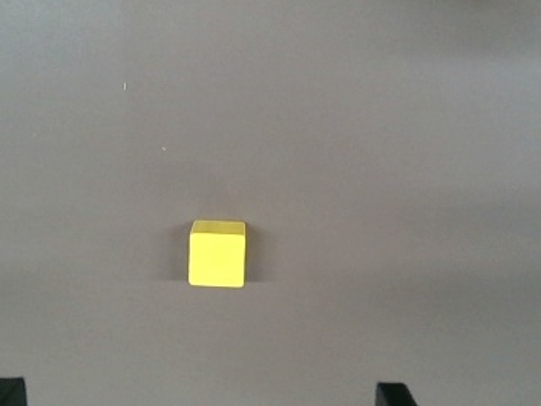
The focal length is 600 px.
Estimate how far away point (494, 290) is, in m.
0.587
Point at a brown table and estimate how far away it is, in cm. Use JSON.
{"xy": [488, 88], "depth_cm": 54.8}
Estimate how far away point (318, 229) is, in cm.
57.7
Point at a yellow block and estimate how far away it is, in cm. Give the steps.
Pixel: (219, 253)
Edges: (189, 253), (245, 253)
Size in the image = 245 - 189 = 56 px
Physical size ≈ 5.0 cm
Distance = focal length · physical size / size in the image = 600 · 5.0 / 56 = 53.6 cm
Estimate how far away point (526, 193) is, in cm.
56.8
